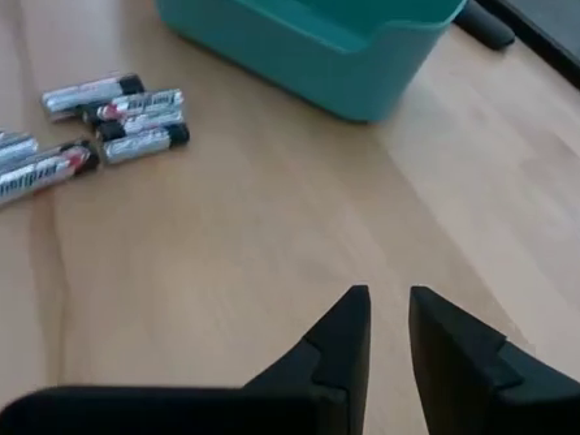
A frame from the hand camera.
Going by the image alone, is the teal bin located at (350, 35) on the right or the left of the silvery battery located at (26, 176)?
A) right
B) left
A)
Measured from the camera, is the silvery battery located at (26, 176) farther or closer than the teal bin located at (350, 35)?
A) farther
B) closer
B)
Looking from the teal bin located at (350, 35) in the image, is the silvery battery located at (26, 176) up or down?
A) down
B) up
A)
